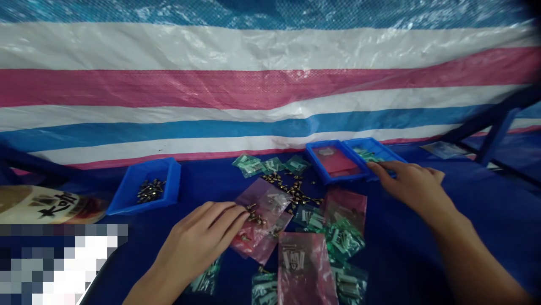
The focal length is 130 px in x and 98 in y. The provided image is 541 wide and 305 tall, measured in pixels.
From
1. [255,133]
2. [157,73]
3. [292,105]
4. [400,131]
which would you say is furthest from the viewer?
[400,131]

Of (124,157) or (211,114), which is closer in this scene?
(211,114)

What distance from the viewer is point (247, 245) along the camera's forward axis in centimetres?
23.2

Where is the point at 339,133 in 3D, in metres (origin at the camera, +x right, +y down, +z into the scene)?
(0.198, -0.074, 0.377)

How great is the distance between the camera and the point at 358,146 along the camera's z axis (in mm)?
395

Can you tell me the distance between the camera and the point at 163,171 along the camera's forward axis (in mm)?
343

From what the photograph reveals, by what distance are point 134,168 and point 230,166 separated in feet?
0.727

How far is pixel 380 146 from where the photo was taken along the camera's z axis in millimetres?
357

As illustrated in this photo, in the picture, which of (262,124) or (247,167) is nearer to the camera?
(262,124)

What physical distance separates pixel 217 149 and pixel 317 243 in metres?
0.361

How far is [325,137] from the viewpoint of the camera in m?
0.385

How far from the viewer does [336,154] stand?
0.353 metres

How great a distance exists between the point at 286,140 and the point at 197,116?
0.734 ft

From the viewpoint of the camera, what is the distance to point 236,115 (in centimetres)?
26.0

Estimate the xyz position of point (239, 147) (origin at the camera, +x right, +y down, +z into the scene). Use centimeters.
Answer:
(-8.9, -2.2, 38.9)

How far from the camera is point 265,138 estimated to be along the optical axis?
37.0cm

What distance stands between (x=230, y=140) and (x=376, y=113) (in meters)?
0.384

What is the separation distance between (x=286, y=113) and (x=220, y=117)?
135 millimetres

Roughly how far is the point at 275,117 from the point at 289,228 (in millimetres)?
285

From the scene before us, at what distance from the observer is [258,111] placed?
0.813ft

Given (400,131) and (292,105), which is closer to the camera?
(292,105)

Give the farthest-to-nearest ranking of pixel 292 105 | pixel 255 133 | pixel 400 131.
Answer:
pixel 400 131 → pixel 255 133 → pixel 292 105

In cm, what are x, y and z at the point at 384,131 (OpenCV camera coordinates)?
(33.0, -8.5, 38.2)
